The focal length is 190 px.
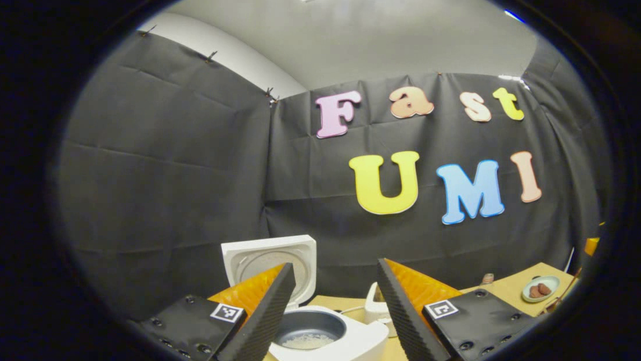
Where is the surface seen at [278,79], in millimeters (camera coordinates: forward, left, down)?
(2210, 612, -1596)

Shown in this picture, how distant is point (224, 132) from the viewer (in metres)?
0.901

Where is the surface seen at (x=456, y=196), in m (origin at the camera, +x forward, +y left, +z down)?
(0.685, -0.620, 0.081)

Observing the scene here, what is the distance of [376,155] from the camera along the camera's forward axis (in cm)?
88.2

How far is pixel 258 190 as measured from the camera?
108.2 centimetres

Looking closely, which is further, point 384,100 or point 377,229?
point 384,100

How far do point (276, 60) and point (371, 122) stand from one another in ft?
7.298

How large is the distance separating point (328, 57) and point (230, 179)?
229.9 centimetres

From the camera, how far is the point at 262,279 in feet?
0.376

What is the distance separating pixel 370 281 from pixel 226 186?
35.55 inches

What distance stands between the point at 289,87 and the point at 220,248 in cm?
255.3

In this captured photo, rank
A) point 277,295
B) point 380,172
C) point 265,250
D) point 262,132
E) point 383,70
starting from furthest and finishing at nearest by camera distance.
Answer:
point 383,70, point 262,132, point 380,172, point 265,250, point 277,295

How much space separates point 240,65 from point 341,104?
1.528 metres

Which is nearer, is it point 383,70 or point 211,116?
point 211,116

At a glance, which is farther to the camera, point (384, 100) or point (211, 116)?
point (384, 100)

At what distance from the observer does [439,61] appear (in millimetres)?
1608

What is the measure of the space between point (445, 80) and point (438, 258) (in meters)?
1.149

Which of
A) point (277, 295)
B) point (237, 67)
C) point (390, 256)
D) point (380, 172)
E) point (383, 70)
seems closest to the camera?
point (277, 295)

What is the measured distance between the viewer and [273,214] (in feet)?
3.432

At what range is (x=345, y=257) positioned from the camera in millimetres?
832

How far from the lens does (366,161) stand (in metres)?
0.898

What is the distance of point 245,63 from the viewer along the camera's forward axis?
1676 mm

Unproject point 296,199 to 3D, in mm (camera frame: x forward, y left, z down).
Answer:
(1011, 130, 116)
